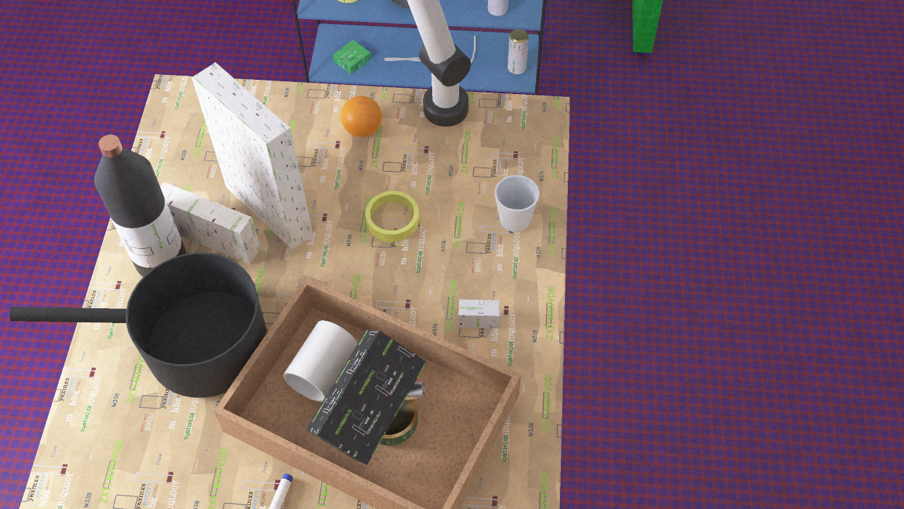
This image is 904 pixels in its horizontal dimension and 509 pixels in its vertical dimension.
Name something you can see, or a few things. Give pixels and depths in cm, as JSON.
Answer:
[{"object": "box", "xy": [212, 224], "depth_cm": 172.0}]

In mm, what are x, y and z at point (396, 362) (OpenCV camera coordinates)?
(-80, 156, 1524)

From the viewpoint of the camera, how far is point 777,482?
7.654 feet

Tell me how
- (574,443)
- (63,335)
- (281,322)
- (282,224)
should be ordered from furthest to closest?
(63,335) → (574,443) → (282,224) → (281,322)

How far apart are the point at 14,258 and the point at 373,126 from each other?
4.165 ft

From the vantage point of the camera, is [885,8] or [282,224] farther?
[885,8]

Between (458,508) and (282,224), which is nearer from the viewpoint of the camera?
(458,508)

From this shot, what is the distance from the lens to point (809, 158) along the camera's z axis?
111.27 inches

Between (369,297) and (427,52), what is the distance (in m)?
0.43

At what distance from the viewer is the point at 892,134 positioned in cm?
286.7

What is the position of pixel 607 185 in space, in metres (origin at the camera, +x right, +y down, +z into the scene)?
(0.410, -0.182, 2.782)

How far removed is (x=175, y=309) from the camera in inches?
68.11

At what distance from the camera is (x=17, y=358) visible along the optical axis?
2.52m

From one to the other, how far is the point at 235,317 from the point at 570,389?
996 mm

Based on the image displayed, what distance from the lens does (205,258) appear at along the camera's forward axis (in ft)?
5.46

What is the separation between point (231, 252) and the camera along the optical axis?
177.5 cm

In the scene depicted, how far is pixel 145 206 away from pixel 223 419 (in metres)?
0.35

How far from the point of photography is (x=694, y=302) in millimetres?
2585
